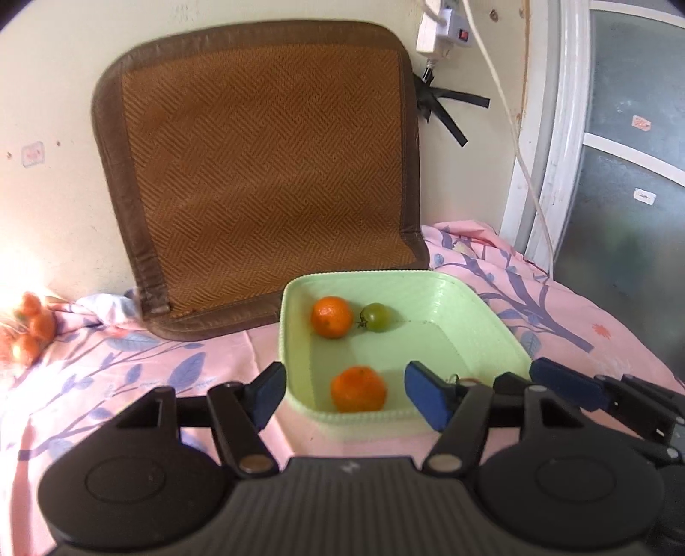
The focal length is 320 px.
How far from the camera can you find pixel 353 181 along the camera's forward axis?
0.37 m

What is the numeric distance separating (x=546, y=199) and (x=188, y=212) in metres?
0.57

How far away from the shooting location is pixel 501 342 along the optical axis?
0.23 metres

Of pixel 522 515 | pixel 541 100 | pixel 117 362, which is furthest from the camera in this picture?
pixel 541 100

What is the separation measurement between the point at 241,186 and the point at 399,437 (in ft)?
0.95

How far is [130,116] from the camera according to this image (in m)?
0.23

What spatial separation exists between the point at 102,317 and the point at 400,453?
0.34 metres

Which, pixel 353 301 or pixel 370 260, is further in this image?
pixel 370 260

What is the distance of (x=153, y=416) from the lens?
0.08 meters

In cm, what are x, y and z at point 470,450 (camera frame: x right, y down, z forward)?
(2.7, 3.6, 6.2)

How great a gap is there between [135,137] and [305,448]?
32.6 centimetres

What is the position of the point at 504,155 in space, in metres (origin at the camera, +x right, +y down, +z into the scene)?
(0.286, -0.255, 0.500)

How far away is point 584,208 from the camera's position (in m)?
0.43

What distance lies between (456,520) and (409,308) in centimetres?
28.0

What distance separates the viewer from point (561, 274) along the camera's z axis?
1.672 feet

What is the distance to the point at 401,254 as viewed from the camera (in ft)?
1.40

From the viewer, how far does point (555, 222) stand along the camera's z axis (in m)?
0.48

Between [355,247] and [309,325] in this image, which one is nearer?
[309,325]

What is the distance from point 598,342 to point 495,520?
377 millimetres

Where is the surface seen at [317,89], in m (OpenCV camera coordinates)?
(-0.036, -0.225, 0.298)

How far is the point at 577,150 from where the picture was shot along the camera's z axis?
39.6 cm

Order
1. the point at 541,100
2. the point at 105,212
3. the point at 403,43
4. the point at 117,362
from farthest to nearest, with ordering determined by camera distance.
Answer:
the point at 541,100 > the point at 403,43 > the point at 105,212 > the point at 117,362

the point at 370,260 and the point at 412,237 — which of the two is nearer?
the point at 370,260
